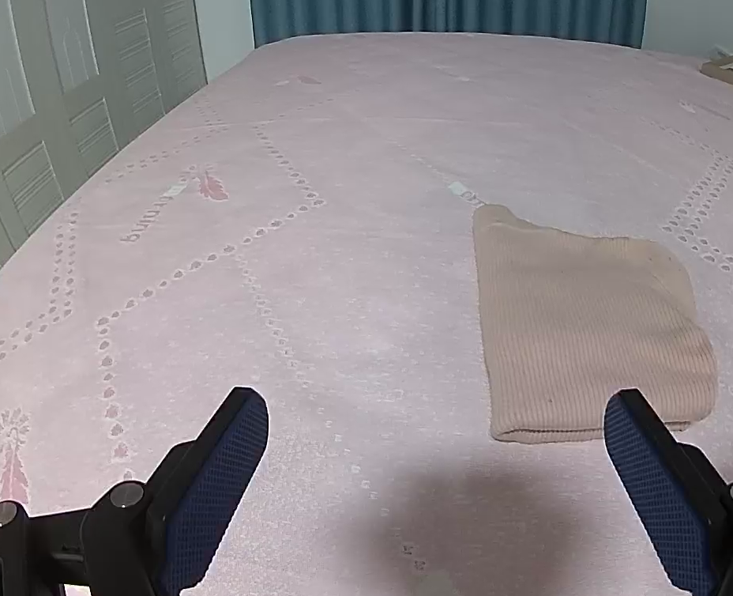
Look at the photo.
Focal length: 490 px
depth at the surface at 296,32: 2107 mm
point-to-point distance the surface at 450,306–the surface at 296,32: 2114 mm
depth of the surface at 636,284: 412 mm
